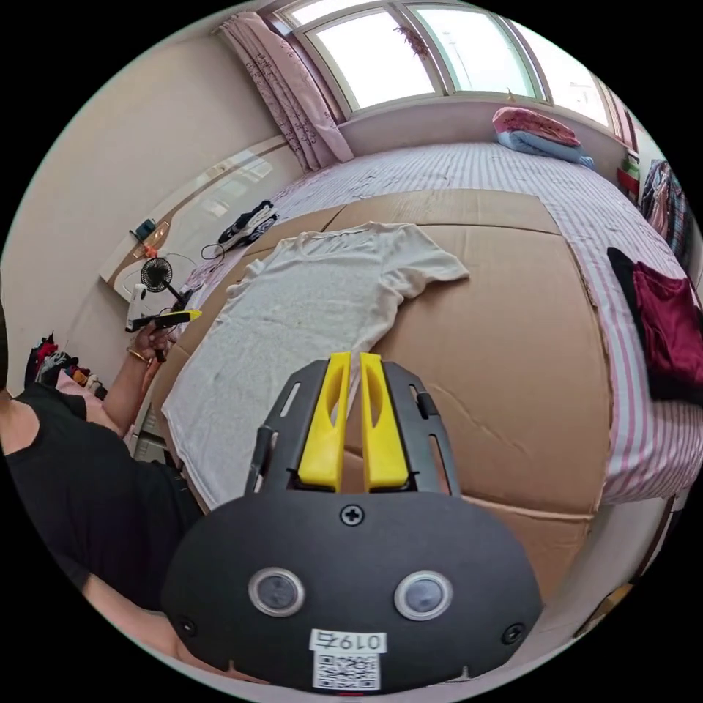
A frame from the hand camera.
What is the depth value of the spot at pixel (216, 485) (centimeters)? Around 28.0 centimeters.
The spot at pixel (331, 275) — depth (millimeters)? 424 millimeters, roughly.
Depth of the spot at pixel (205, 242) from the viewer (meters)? Close to 1.104 meters.
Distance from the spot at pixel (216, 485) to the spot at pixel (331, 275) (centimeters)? Around 47.7 centimeters, point to point.
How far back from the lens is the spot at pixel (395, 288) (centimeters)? Roughly 32.3 centimeters from the viewpoint.
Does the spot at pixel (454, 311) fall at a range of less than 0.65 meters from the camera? Yes.
